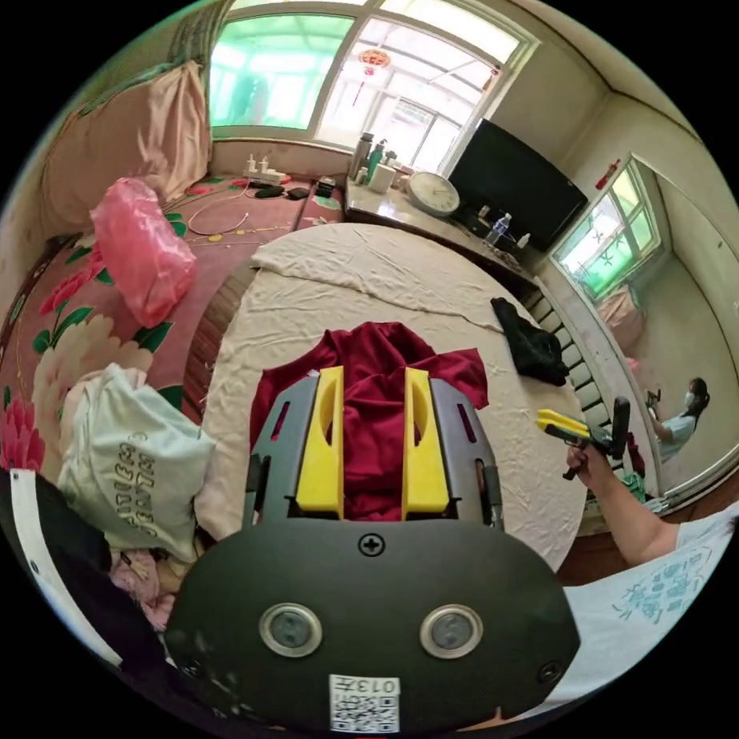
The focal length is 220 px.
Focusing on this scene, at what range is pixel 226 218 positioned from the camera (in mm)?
681

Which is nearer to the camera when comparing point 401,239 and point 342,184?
point 401,239

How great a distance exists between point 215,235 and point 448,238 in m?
1.012

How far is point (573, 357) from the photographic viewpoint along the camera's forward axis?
0.986 meters

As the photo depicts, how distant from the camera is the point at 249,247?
618 mm

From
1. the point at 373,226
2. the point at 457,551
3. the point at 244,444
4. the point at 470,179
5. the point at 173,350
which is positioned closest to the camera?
the point at 457,551

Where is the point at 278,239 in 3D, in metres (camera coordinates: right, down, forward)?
(-0.263, -0.374, 0.555)

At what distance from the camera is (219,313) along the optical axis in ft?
1.249

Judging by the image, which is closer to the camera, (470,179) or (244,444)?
(244,444)

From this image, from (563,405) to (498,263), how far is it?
2.717ft

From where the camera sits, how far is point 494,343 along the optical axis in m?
0.643

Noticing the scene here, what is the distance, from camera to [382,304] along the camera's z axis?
1.787 ft

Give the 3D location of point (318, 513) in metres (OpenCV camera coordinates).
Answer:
(-0.016, 0.045, 0.060)

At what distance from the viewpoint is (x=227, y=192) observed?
0.795 metres

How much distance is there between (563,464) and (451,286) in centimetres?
70.6

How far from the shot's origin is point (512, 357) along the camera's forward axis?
64.0cm

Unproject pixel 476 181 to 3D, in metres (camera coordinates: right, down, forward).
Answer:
(0.677, -1.202, 1.027)

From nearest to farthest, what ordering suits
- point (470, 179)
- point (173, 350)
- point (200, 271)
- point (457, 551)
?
point (457, 551) → point (173, 350) → point (200, 271) → point (470, 179)

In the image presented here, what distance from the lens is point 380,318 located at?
0.514 meters

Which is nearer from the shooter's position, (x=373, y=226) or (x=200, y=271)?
(x=200, y=271)

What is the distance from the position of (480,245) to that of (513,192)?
510 millimetres

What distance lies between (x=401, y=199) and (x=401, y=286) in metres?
0.898

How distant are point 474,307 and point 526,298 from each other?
96.9 centimetres
